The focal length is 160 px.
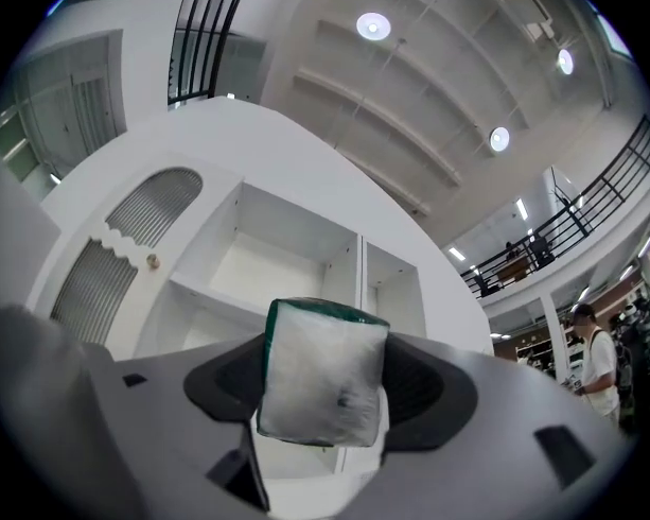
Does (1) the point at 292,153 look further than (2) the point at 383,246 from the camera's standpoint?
Yes

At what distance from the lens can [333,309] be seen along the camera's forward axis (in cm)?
8.2

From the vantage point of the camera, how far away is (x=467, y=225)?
365.4 centimetres

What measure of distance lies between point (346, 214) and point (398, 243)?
0.452 m

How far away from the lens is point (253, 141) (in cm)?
93.7

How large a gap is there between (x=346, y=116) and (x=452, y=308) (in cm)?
434.6

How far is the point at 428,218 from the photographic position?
4851mm

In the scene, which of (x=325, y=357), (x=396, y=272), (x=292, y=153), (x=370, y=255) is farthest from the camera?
(x=292, y=153)

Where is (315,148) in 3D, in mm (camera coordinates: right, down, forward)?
(-87, -1052, 1327)

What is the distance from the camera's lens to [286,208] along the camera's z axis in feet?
1.508

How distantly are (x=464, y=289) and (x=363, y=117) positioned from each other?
4109mm

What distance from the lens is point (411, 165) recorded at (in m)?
3.724

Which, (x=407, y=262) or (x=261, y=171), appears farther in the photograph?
(x=261, y=171)

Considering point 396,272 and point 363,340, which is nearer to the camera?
point 363,340

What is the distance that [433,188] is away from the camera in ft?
13.401

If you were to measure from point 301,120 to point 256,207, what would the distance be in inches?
171.06

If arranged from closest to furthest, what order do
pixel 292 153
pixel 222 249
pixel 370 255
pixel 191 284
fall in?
pixel 191 284, pixel 222 249, pixel 370 255, pixel 292 153

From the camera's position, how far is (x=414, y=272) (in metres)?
0.582

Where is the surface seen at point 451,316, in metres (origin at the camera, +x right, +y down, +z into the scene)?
(0.966, 0.437, 1.017)

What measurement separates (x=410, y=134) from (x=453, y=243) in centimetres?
336.3

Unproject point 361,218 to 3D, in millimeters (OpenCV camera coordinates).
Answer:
(240, -278, 1034)

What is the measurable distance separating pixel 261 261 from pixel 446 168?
17.245ft

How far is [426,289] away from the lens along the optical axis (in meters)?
1.004
